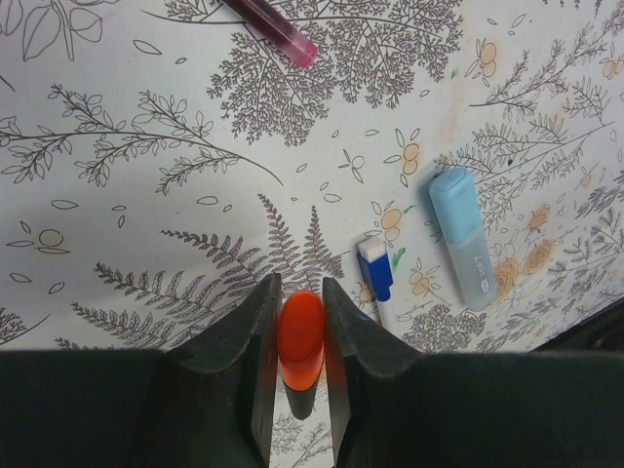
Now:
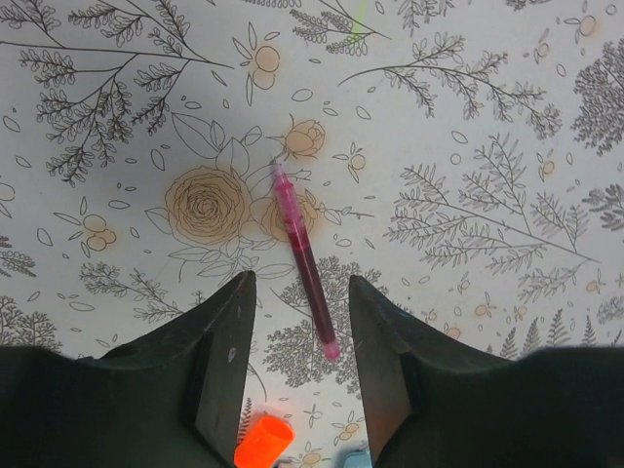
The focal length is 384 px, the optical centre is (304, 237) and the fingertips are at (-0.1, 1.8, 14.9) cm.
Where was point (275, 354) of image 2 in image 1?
[241, 115]
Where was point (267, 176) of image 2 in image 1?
out of view
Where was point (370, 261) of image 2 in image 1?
out of view
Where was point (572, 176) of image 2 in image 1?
out of view
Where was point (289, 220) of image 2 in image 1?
out of view
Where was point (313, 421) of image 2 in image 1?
[359, 173]
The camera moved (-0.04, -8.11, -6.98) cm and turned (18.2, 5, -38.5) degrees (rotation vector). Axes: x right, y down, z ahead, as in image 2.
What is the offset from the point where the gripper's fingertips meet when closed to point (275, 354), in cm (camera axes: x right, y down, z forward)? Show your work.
Match in image 1: (241, 115)
Lens distortion: small
With the camera's turn undone = (241, 115) rotated by (-18.2, -5, 38.5) degrees = (260, 209)
Disparity in y = 209 - 354 = -145 px
Pixels from centre = 209 - 237 = -28 px
Depth = (focal length * move down - pixels from centre * move ahead) / disparity = (384 * (-8.11) - (-28) * (-6.98)) / (-145) = (-3114.24 - 195.44) / (-145) = -3309.68 / (-145) = 22.8 cm
Right of the camera = (x - centre x) * depth / focal length = (275 - 304) * 22.8 / 384 = -1.7 cm
Down from the camera = (y - centre y) * depth / focal length = (354 - 237) * 22.8 / 384 = 6.9 cm
From the fingertips = (right, down, depth) - fingertips = (-1.7, 6.9, 22.8) - (-0.1, 1.8, 14.9) = (-1.6, 5.1, 7.9) cm
If I closed now, would that point be between the fingertips? no
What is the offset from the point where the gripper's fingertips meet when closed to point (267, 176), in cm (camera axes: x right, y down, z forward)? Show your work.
Match in image 1: out of view, so can't triangulate
Estimated depth: about 18.4 cm
Right of the camera = (x - centre x) * depth / focal length = (267 - 304) * 18.4 / 384 = -1.8 cm
Down from the camera = (y - centre y) * depth / focal length = (176 - 237) * 18.4 / 384 = -2.9 cm
From the fingertips = (right, down, depth) - fingertips = (-1.8, -2.9, 18.4) - (-0.1, 1.8, 14.9) = (-1.7, -4.7, 3.5) cm
If I closed now, would that point be between the fingertips? no
